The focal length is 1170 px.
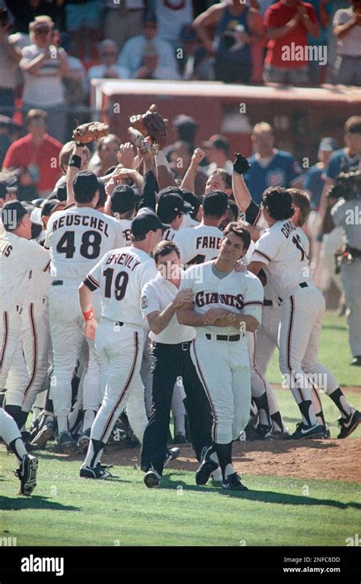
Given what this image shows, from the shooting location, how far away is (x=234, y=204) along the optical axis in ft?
32.2

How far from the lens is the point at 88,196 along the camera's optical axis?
8.95 m

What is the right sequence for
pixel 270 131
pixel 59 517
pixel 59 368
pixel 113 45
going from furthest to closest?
pixel 113 45
pixel 270 131
pixel 59 368
pixel 59 517

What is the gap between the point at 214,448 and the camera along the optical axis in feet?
25.7

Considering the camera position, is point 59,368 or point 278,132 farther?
point 278,132

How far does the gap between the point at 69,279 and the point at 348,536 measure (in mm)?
3170

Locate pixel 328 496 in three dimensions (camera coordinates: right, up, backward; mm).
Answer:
(1005, -1390, -7953)

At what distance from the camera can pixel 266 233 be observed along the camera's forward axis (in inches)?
369

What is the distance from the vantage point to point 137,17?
17531mm

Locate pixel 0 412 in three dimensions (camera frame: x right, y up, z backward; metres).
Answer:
(-1.15, -0.77, -7.47)

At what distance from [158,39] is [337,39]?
8.76 ft

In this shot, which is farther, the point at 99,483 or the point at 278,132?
the point at 278,132

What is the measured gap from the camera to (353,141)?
14102 millimetres

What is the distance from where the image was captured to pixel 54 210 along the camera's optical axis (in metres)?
9.80

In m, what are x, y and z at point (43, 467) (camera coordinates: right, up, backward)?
(-1.00, -1.29, -8.58)

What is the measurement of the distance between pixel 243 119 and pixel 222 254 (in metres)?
9.15

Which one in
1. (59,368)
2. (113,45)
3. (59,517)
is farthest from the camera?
(113,45)

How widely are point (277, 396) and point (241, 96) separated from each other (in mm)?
5681

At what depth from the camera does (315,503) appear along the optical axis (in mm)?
7703

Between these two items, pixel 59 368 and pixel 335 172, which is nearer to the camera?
pixel 59 368

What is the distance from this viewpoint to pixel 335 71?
56.6 feet

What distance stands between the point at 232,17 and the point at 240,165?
8.10 metres

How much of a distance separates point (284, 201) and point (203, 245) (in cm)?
77
